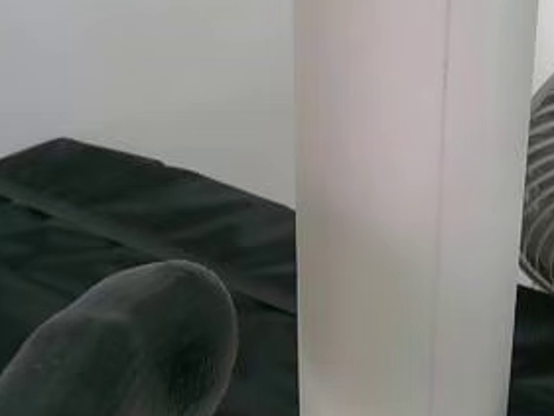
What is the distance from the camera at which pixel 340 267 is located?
4.62 inches

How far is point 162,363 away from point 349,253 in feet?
0.137

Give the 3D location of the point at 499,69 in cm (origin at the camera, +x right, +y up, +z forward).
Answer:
(3.1, 1.9, 10.8)

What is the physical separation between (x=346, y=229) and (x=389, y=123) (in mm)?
17

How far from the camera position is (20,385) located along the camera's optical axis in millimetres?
69

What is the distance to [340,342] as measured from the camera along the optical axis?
0.399 ft

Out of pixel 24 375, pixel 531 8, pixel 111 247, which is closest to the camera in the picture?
pixel 24 375

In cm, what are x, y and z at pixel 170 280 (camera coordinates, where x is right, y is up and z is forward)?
(-1.2, -0.8, 9.1)

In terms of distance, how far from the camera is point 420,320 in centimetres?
11.5

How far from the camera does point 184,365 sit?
3.41 inches

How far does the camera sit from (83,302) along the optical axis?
84 millimetres

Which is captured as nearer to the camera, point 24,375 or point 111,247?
point 24,375

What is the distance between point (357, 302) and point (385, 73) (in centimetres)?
3.4

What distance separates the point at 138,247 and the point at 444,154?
0.475 metres

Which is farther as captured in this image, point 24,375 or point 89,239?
point 89,239

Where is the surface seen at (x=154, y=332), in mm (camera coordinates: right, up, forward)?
(-12, -12, 81)

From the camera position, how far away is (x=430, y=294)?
114 millimetres

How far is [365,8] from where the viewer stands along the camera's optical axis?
10.5cm

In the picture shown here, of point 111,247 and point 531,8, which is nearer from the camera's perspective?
point 531,8

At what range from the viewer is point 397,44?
0.344 feet

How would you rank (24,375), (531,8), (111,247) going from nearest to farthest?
(24,375) → (531,8) → (111,247)
